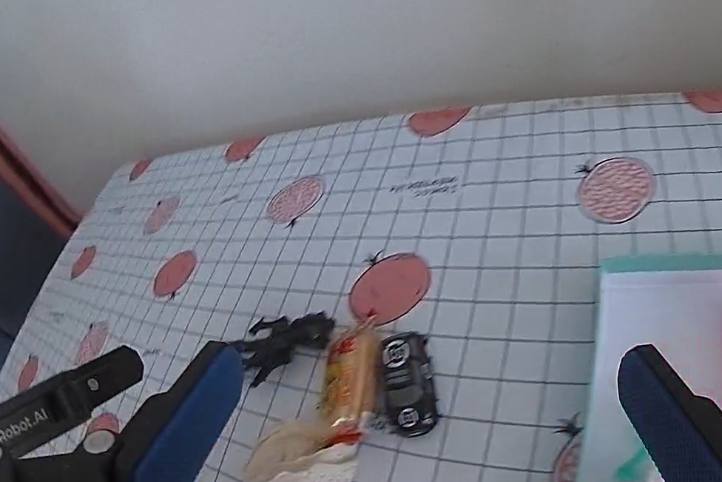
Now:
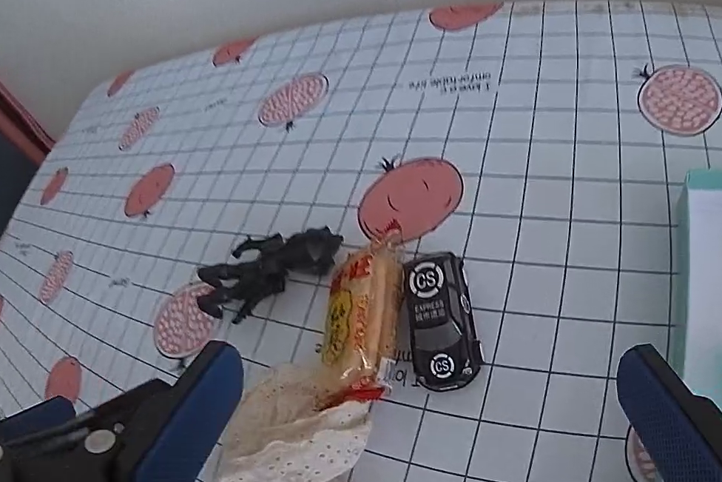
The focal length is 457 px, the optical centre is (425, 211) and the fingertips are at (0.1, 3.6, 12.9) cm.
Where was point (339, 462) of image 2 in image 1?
out of view
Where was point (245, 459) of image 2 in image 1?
out of view
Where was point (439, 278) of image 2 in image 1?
[406, 352]
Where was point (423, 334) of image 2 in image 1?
[394, 394]
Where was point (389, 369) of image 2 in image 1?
[370, 420]
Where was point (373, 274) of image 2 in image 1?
[357, 348]
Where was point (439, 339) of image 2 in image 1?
[406, 398]
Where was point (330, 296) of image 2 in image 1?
[326, 366]
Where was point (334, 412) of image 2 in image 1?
[328, 451]
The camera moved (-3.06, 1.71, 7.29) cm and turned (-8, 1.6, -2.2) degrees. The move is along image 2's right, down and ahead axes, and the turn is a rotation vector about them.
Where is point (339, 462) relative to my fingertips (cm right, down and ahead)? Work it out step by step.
Match in image 1: out of view, so can't triangulate
Depth ≈ 18.4 cm
Right of the camera ≈ -4.0 cm
Down from the camera ≈ 11.5 cm
Offset = (right, down, depth) − fingertips = (-4.0, 11.5, 18.4) − (0.1, 3.6, 12.9) = (-4.1, 7.9, 5.5) cm
If I closed now, would that point be between the fingertips? no
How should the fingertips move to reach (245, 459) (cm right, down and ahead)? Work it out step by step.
Match in image 1: out of view, so can't triangulate
Depth ≈ 17.8 cm
Right of the camera ≈ -8.4 cm
Down from the camera ≈ 11.5 cm
Offset = (right, down, depth) − fingertips = (-8.4, 11.5, 17.8) − (0.1, 3.6, 12.9) = (-8.5, 7.9, 4.9) cm
If I closed now, would that point be between the fingertips? no
